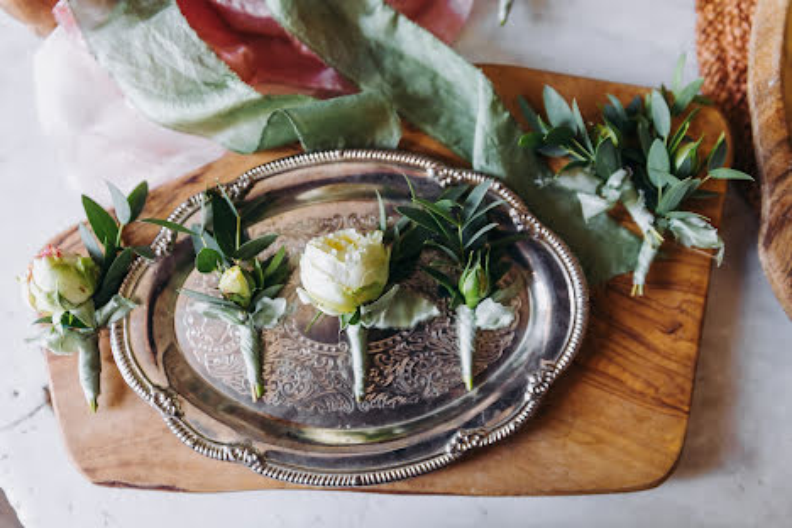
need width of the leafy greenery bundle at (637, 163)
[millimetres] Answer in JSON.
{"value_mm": 153}
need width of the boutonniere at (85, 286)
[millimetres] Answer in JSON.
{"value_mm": 70}
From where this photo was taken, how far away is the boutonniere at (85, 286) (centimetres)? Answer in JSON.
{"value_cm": 52.3}
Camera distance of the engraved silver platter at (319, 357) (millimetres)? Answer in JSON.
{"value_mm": 546}
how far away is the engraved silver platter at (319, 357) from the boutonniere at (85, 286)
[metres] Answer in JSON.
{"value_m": 0.152}
